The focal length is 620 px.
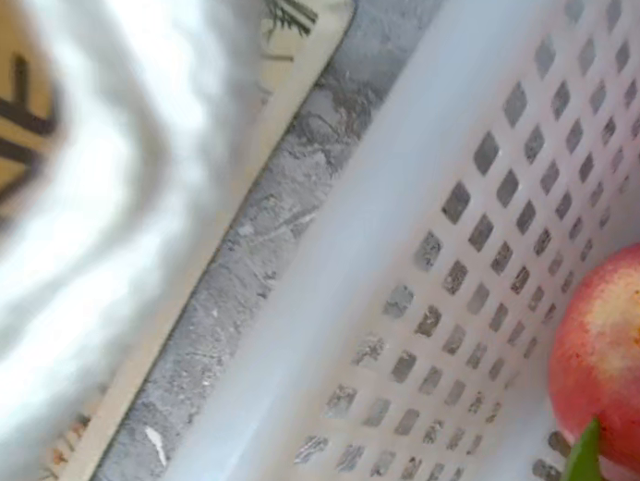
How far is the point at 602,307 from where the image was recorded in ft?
0.429

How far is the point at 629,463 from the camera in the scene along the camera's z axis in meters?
0.123

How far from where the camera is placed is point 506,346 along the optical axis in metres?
0.157

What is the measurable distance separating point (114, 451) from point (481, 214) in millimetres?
178

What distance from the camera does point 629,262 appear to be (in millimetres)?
135

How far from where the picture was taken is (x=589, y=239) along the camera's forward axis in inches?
6.50

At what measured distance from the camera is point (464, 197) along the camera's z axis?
0.121 m

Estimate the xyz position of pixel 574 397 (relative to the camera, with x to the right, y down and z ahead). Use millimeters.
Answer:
(58, 33, 130)

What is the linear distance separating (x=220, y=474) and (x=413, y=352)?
0.043m

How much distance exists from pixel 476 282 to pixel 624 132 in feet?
0.200

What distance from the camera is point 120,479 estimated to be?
0.785ft

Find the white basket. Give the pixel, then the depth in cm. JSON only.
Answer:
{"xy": [378, 181], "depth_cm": 11.0}

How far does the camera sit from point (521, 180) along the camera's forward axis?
12.9cm

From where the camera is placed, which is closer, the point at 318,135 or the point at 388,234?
the point at 388,234

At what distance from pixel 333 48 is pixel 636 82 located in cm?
12.8

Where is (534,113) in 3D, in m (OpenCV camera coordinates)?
(0.043, -0.024, 0.122)
